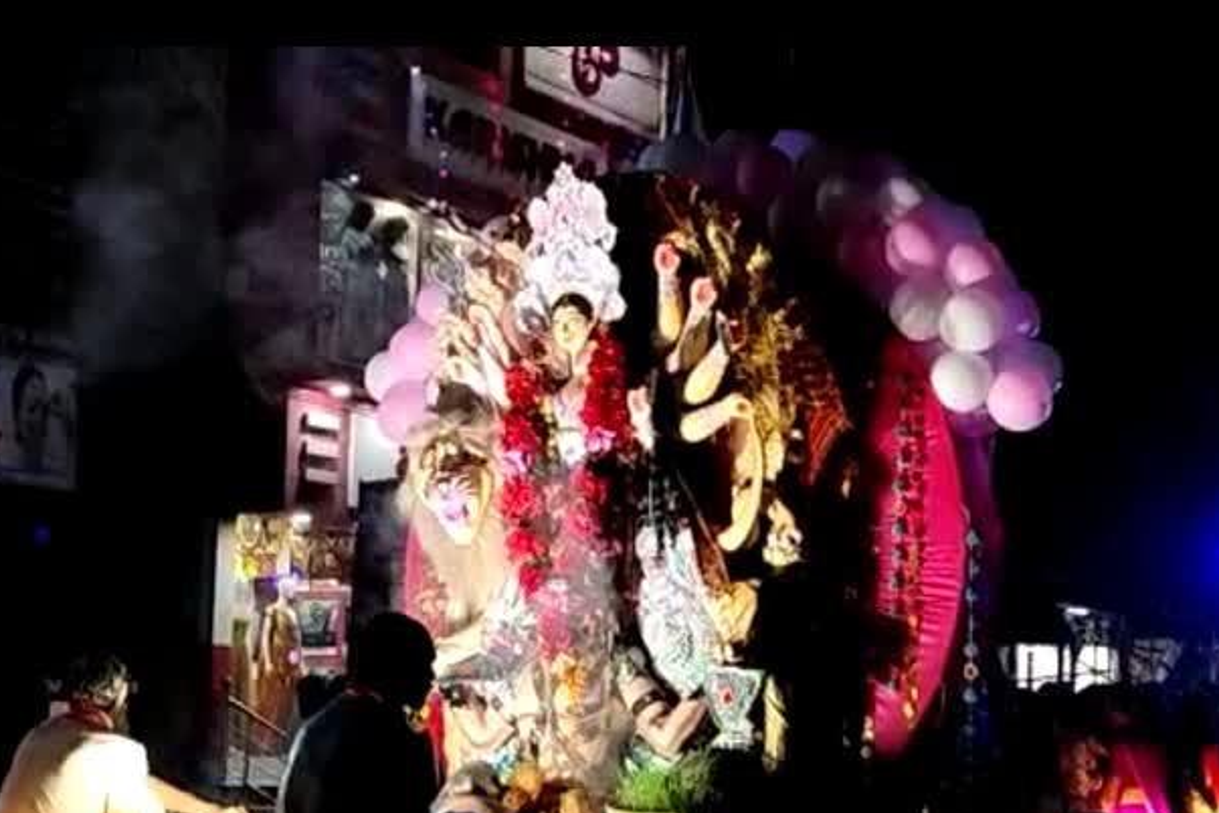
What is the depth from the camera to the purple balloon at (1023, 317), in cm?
1046.1
